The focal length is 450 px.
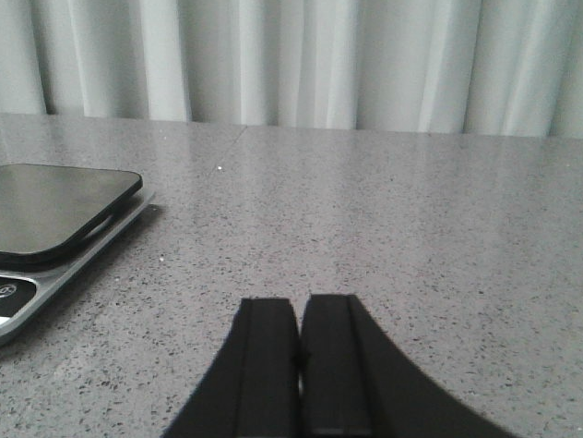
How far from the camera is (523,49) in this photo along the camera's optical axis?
629mm

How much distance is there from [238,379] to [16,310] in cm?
21.7

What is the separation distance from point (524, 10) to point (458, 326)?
1.718 ft

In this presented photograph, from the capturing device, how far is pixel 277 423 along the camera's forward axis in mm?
69

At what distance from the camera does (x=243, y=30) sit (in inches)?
25.38

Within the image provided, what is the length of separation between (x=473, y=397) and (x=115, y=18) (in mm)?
690

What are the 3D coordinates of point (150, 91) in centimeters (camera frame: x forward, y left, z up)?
(70.7, 22.0, 19.8)

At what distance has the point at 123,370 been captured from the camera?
0.237 meters

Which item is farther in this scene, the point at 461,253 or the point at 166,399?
the point at 461,253

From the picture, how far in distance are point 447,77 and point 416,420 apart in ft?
2.166

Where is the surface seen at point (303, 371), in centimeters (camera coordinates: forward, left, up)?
(8.6, -0.2, -2.8)

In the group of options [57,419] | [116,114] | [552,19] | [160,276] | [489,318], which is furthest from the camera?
[116,114]

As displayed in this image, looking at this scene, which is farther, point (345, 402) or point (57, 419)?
point (57, 419)

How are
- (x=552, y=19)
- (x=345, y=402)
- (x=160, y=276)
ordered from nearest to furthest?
1. (x=345, y=402)
2. (x=160, y=276)
3. (x=552, y=19)

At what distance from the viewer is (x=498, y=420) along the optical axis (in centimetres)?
21.4

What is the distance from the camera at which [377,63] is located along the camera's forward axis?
67.1cm

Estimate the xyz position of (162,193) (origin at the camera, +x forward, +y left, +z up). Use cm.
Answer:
(44.6, 12.7, 2.5)

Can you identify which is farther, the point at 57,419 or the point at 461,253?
the point at 461,253

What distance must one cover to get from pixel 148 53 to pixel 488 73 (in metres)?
0.500

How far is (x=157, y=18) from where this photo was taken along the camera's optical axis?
64.8cm

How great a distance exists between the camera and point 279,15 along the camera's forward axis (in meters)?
0.655

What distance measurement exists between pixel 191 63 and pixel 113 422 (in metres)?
0.594

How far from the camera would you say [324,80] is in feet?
2.236
